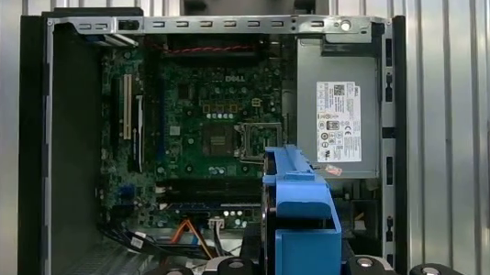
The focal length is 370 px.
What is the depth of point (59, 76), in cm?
35.5
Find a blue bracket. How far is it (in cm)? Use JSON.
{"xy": [307, 255], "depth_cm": 11.5}
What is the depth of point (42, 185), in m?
0.334
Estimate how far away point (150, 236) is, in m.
0.476
